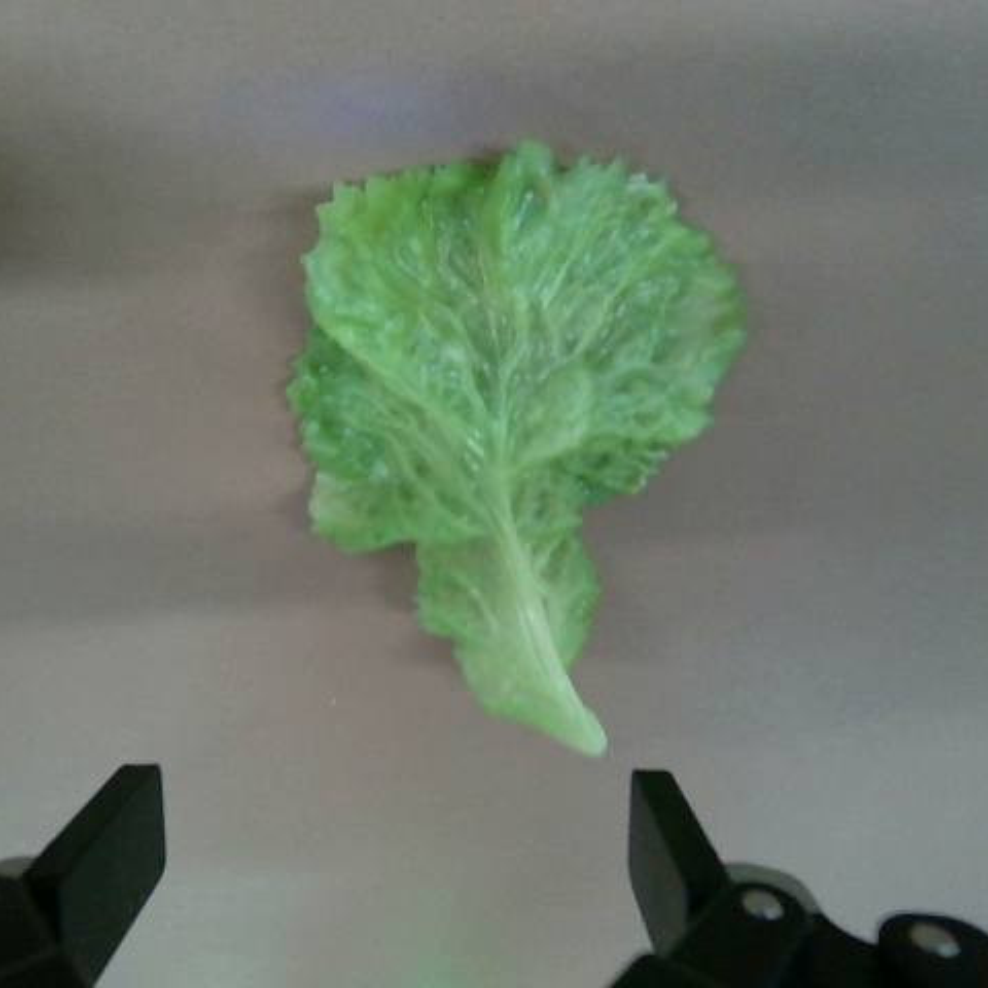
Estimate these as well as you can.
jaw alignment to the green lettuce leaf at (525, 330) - 2.8 cm right / 9.6 cm up
